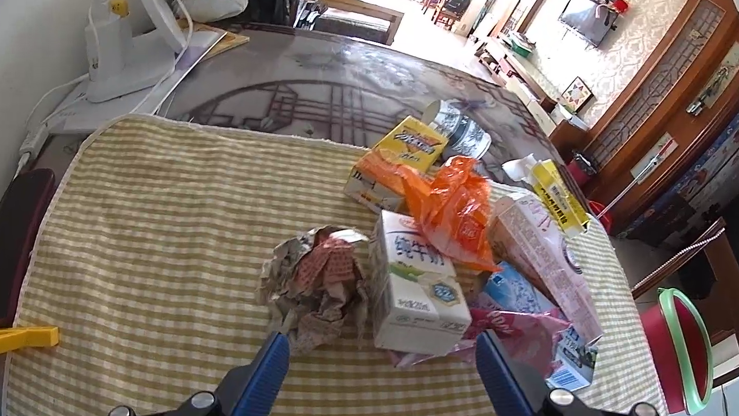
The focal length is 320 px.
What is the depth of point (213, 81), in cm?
33.7
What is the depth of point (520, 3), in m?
2.877
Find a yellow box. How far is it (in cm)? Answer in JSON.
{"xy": [407, 153], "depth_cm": 30.7}
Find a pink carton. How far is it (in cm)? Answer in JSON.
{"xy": [540, 250], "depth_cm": 26.2}
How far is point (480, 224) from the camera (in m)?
0.255
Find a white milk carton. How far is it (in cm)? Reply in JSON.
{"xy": [417, 286], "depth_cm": 19.1}
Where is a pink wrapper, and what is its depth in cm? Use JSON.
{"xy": [514, 337], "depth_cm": 21.6}
